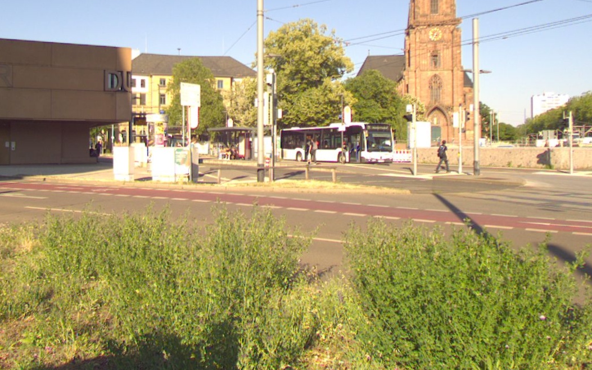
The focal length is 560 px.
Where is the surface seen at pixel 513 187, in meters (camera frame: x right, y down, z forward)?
(7.92, 0.01, 22.14)

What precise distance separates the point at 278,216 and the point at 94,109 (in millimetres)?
25974

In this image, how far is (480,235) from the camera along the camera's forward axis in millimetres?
9850

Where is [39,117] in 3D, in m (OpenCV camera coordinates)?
(-15.61, -3.97, 32.33)

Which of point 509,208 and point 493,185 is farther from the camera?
point 493,185

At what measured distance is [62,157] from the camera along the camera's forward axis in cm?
3691

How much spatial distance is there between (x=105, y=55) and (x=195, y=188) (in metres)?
20.3

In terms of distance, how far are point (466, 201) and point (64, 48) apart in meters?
26.7

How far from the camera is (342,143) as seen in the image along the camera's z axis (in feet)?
133

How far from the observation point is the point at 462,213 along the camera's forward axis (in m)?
12.8

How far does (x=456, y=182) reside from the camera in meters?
25.1

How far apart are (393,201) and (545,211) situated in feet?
11.4

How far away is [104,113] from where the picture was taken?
3434 centimetres

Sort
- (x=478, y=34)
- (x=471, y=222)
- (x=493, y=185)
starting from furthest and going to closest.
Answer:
(x=478, y=34), (x=493, y=185), (x=471, y=222)

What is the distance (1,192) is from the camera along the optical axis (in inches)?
683

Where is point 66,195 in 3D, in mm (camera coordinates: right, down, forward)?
(-6781, 320, 15932)

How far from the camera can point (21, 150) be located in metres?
35.0

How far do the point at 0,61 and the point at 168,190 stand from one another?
20423 mm

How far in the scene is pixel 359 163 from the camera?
39705 mm

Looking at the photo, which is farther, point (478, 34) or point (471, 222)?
point (478, 34)

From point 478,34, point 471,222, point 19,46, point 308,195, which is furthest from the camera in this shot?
point 19,46

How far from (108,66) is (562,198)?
26905 mm

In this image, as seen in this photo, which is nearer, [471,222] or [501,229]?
[501,229]
